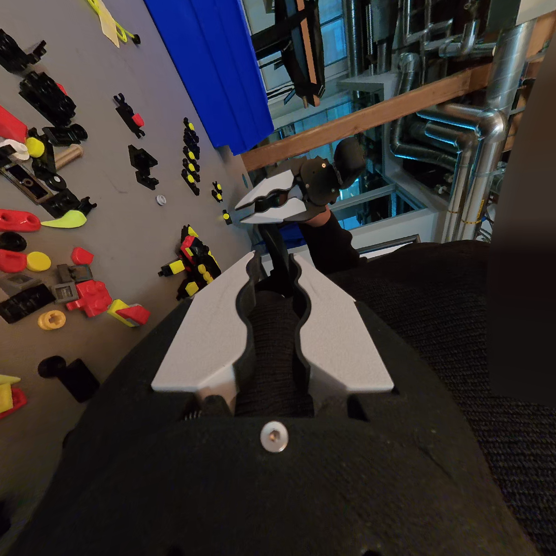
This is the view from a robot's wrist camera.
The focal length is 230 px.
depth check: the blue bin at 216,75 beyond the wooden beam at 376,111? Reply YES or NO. NO
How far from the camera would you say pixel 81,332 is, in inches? 4.2 in
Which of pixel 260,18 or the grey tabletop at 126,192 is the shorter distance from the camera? The grey tabletop at 126,192
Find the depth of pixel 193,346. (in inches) 3.0 in
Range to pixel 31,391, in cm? 8.4 cm
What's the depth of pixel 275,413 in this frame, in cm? 19.1 cm
